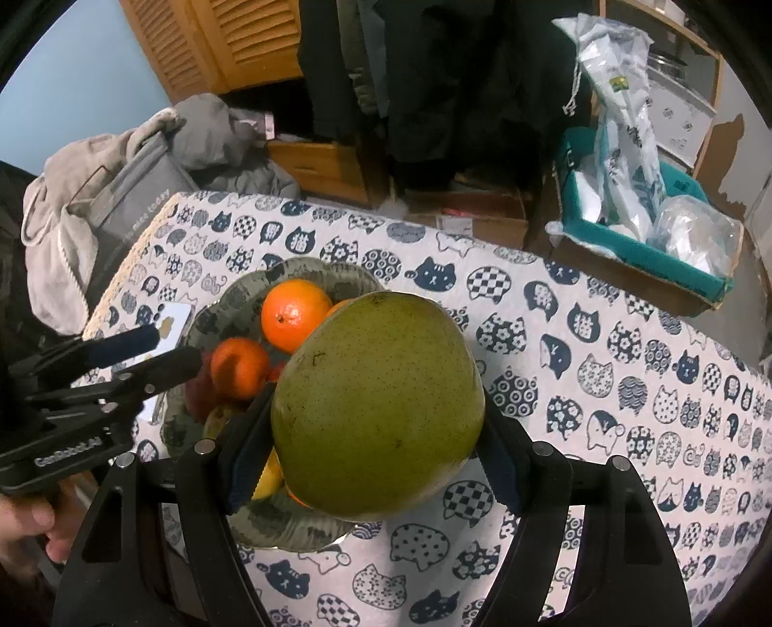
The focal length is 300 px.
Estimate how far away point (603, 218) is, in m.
0.337
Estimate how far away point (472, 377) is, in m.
0.090
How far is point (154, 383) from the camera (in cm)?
11.1
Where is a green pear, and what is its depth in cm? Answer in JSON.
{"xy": [379, 408], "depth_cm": 7.6}
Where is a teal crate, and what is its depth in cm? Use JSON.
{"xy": [577, 144], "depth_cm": 36.1}
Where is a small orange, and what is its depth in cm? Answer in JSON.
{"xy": [296, 306], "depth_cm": 23.0}
